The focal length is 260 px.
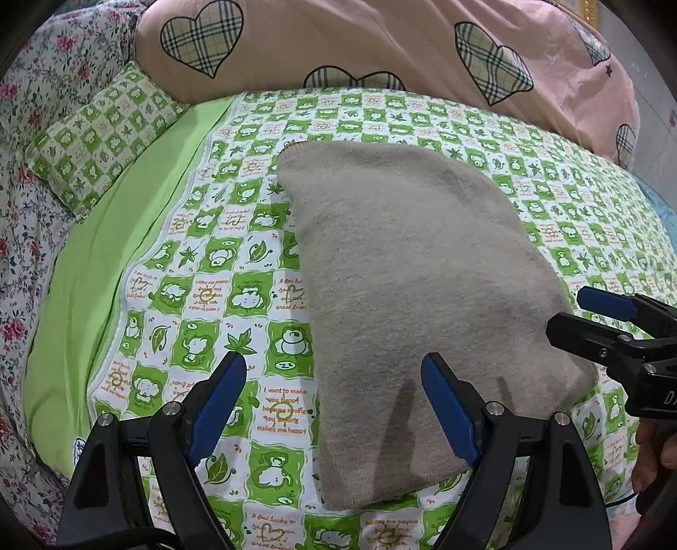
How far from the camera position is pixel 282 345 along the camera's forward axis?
0.204 m

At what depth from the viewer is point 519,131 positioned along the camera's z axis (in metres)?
0.393

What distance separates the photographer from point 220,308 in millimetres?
223

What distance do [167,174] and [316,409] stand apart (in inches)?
16.07

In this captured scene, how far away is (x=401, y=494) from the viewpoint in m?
0.134

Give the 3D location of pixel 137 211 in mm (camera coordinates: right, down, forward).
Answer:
(-291, -110, 298)

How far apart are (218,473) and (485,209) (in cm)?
32.6

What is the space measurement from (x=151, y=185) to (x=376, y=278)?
15.54 inches

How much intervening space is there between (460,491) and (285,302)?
0.216 m

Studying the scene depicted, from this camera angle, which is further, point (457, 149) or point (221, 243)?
point (457, 149)

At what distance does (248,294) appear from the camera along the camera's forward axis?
9.09 inches

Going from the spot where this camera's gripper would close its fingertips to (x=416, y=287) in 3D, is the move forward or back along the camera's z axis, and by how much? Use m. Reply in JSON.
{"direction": "forward", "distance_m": 0.028}

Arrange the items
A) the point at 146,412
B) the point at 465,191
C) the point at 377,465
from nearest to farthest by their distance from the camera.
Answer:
1. the point at 377,465
2. the point at 146,412
3. the point at 465,191

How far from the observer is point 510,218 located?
0.710 ft

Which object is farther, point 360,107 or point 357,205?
point 360,107

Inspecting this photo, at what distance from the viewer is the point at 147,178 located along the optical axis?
0.336 meters

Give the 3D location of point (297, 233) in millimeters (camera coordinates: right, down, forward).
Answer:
(-30, -42, 212)

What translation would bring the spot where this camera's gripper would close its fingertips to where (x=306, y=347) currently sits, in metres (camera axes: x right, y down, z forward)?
(-0.021, 0.015, 0.073)

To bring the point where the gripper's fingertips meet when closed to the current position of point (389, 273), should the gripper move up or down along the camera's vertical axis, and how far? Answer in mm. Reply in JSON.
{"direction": "up", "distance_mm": 42}

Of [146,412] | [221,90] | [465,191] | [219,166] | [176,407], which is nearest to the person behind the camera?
[176,407]

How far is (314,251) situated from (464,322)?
0.114m

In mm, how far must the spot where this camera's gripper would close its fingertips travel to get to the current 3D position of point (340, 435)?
51

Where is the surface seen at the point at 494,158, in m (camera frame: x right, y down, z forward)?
(0.275, -0.217, 0.346)

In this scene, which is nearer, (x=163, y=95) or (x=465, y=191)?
(x=465, y=191)

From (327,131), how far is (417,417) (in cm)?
40.3

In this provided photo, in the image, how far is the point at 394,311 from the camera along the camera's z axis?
0.495ft

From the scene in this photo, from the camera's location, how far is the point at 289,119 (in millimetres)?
390
